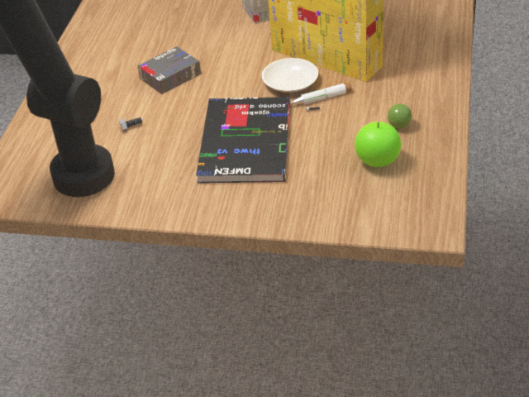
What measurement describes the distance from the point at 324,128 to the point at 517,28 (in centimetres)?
167.5

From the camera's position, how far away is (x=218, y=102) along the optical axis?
1649 millimetres

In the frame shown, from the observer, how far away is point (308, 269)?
2.358 meters

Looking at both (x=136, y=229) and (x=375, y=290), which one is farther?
(x=375, y=290)

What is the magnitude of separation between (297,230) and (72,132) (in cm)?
36.1

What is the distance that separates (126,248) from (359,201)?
1.107 m

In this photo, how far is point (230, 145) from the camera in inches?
61.43

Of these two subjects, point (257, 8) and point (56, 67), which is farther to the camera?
point (257, 8)

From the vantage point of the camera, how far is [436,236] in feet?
4.590

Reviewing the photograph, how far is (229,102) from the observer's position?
5.396 ft

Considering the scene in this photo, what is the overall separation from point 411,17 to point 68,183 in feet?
2.401

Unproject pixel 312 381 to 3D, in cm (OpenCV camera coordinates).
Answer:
(10.2, 39.1, 210.9)

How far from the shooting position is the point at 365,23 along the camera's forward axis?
161.1 cm

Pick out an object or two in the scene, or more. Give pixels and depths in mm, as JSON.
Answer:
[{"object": "box", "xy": [169, 69], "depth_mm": 1707}, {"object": "bolt", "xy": [129, 123], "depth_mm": 1628}]

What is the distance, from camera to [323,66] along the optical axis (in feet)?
5.667

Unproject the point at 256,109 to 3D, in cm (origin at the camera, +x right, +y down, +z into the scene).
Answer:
(-1.3, -14.6, 162.6)

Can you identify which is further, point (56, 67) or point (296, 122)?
point (296, 122)

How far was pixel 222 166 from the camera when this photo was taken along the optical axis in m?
1.522
